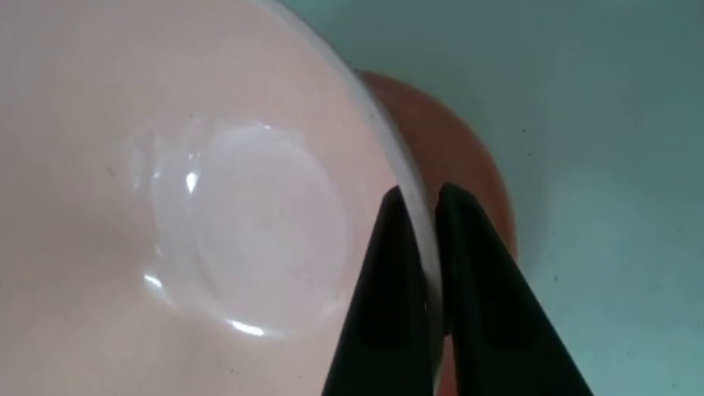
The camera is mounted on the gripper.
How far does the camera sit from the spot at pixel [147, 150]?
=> around 0.167 m
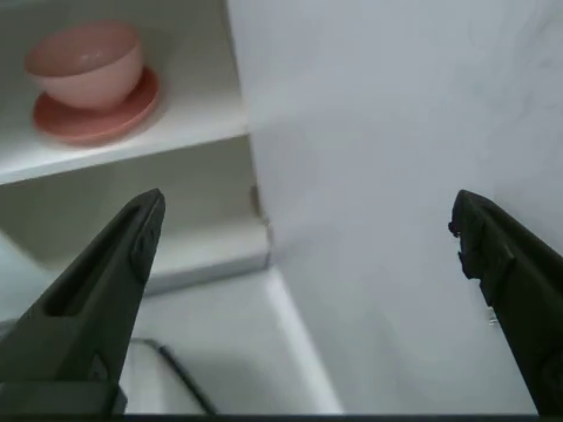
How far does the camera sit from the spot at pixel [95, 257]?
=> around 0.093 m
